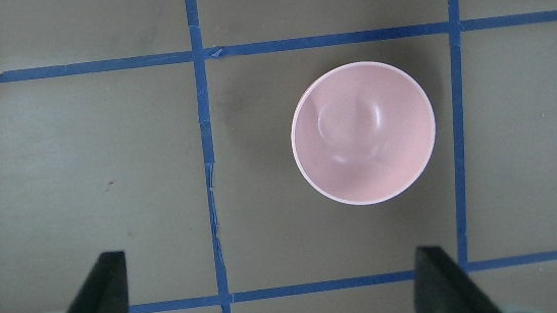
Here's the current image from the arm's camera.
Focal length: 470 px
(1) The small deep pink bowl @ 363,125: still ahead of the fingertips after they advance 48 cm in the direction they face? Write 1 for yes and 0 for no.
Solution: 0
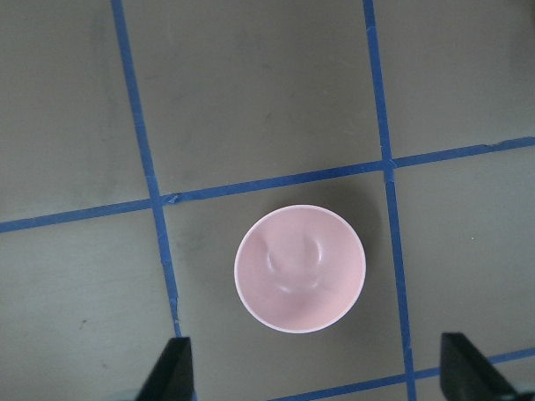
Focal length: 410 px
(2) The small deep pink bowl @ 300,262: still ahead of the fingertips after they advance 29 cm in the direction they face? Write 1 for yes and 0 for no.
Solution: 0
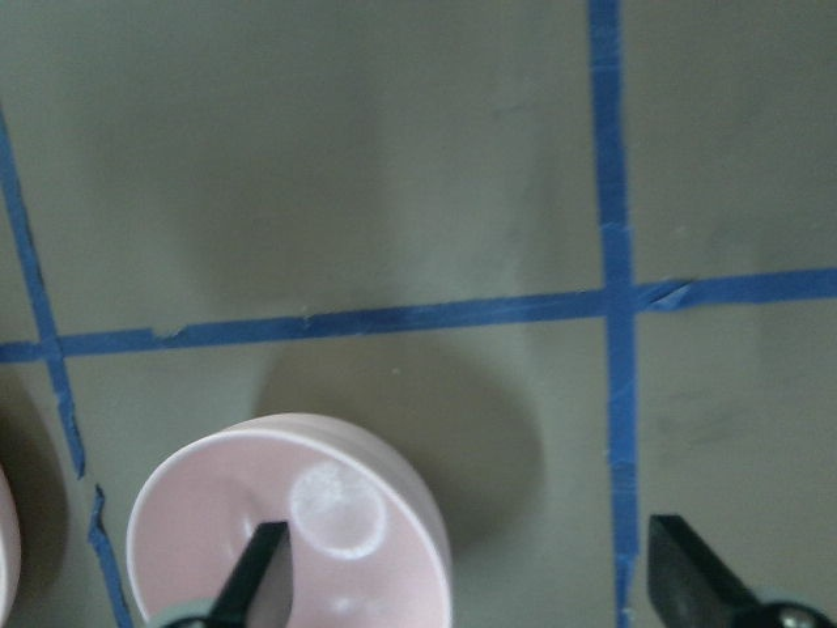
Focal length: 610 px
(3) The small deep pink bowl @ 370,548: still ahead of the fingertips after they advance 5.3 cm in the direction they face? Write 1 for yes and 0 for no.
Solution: 1
